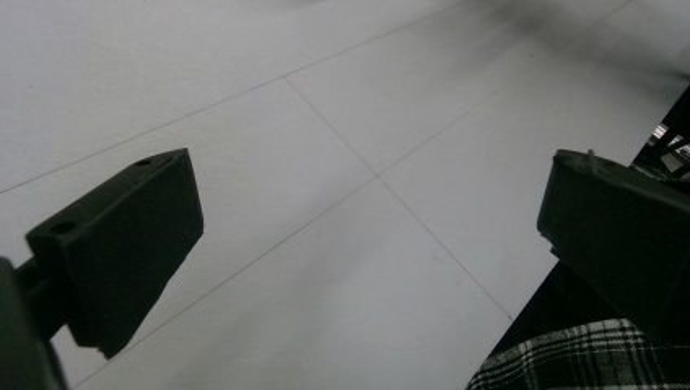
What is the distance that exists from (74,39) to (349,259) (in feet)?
0.68

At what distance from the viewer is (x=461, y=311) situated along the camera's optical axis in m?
0.18

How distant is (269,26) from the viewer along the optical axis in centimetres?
25.4

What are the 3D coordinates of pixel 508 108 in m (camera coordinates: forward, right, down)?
(0.273, 0.127, -0.068)

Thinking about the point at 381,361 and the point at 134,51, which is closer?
the point at 381,361

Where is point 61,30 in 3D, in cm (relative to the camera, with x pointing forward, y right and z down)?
(20.9, -16.9, -9.9)

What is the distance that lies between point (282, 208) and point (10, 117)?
0.14m

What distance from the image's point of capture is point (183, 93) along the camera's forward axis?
208mm

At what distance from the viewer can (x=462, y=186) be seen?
0.737ft

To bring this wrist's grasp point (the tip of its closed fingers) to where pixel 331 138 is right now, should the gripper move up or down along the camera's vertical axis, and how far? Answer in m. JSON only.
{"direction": "up", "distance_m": 0.030}

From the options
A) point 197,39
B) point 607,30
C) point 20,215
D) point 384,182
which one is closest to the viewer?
point 20,215

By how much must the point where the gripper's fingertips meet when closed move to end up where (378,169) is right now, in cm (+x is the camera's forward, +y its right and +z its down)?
(10.7, 1.5, -1.1)

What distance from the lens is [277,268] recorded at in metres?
0.17

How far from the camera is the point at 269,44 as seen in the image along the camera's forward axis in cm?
24.5

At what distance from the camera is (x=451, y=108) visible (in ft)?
0.84

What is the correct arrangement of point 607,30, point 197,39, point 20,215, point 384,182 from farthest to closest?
1. point 607,30
2. point 197,39
3. point 384,182
4. point 20,215

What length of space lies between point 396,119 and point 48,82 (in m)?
0.20

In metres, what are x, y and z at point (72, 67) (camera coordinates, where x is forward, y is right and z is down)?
(0.199, -0.155, -0.073)

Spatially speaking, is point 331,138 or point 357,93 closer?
point 331,138

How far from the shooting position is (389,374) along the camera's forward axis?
16.0 cm

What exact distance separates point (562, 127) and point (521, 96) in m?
0.04

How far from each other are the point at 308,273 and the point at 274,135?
8.5 cm

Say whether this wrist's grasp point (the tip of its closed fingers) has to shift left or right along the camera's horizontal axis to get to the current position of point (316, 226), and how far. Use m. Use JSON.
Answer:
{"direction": "left", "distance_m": 0.020}

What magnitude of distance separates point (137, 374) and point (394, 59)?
0.25 m

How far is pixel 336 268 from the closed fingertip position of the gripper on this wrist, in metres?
0.08

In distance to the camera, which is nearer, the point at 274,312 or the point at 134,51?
the point at 274,312

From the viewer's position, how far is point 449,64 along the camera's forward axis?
28.2cm
